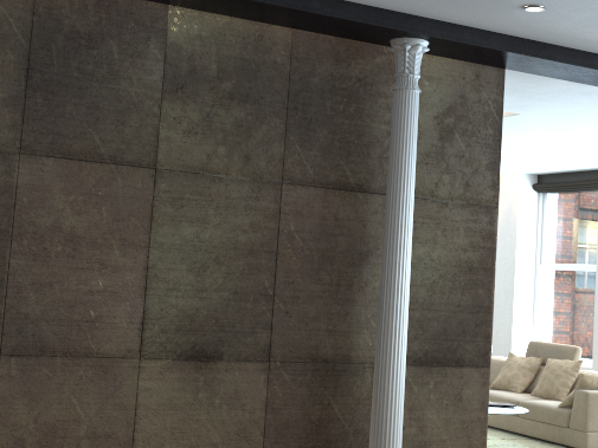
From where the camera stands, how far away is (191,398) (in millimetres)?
5692

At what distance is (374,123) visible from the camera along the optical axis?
6240 millimetres

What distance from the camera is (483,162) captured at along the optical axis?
21.7ft

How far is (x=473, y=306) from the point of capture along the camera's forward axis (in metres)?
6.55

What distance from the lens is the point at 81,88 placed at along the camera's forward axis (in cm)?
543

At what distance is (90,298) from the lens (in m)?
5.44

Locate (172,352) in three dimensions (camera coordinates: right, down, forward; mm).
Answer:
(-673, 684, 5646)

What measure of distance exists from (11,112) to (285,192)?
1.58 m

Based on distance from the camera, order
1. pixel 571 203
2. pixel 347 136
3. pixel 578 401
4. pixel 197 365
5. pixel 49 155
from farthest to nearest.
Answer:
pixel 571 203 > pixel 578 401 > pixel 347 136 > pixel 197 365 > pixel 49 155

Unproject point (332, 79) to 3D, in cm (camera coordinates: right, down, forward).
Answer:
(19, -85, 611)

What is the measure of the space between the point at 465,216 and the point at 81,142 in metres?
2.46

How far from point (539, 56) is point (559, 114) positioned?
8.63 feet

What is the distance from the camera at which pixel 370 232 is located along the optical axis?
622 centimetres

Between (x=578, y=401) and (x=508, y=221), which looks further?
(x=508, y=221)

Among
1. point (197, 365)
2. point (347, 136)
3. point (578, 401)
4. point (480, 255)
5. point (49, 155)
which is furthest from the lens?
point (578, 401)

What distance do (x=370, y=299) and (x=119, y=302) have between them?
1522mm

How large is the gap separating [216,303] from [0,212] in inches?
49.3

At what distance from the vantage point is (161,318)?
5.62 m

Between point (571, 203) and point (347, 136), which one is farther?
point (571, 203)

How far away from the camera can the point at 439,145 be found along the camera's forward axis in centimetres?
645

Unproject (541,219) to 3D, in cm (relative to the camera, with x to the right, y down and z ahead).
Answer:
(312, -6, 1345)

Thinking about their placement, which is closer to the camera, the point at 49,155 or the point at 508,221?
the point at 49,155

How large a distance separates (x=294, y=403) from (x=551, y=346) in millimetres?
6200
